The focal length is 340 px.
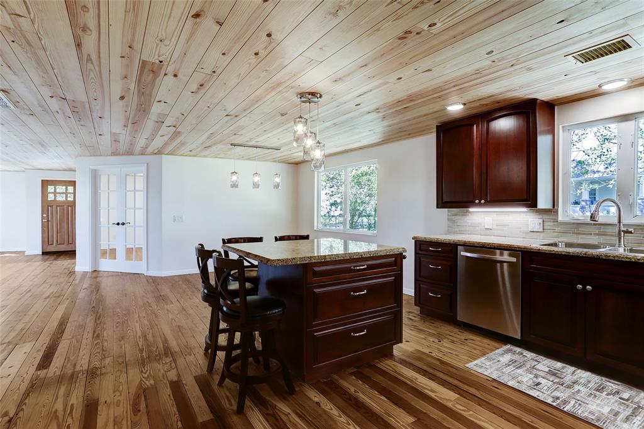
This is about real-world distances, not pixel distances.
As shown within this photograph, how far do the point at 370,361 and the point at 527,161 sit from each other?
2253 mm

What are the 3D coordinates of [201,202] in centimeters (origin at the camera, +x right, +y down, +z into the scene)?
(-227, -23, 631)

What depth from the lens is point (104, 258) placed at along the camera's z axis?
6551 millimetres

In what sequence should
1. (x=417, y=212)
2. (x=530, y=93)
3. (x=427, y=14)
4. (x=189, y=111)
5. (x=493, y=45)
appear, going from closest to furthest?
(x=427, y=14) < (x=493, y=45) < (x=530, y=93) < (x=189, y=111) < (x=417, y=212)

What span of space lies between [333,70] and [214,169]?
457 cm

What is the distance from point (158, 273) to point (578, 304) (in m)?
5.99

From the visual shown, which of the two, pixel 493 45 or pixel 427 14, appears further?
pixel 493 45

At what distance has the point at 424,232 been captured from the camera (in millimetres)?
4473

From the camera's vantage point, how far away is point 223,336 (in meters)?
3.23

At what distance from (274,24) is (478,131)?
247 centimetres

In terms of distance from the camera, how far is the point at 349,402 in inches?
83.1

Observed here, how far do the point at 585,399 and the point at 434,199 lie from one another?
260 centimetres

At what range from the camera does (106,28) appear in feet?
5.94

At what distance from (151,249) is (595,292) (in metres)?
6.26

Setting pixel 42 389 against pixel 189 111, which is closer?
pixel 42 389

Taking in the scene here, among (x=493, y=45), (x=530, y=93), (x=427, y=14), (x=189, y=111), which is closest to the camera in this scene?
(x=427, y=14)

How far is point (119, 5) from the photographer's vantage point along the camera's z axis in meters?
1.60

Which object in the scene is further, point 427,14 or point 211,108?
point 211,108

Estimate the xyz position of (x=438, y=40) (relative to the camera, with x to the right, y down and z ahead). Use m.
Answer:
(0.68, -1.02, 1.97)

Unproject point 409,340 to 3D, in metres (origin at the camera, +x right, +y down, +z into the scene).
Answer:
(0.81, 1.16, 3.08)

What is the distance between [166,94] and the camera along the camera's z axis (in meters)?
2.86

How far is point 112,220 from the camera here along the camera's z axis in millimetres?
6465

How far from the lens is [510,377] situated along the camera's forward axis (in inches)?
94.9
